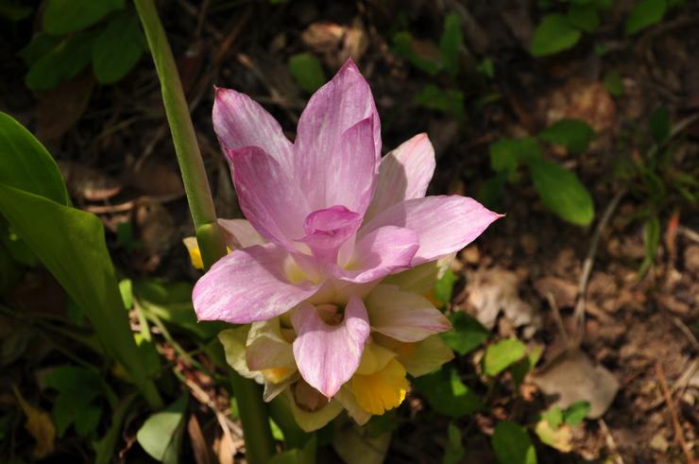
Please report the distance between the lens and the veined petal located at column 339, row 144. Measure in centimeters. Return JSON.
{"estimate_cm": 30.8}
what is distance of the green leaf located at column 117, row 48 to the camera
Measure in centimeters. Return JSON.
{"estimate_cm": 45.1}
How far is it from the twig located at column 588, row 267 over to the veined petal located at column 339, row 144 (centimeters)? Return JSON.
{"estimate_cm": 18.8}
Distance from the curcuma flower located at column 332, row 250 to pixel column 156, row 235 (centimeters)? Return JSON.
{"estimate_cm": 15.9}
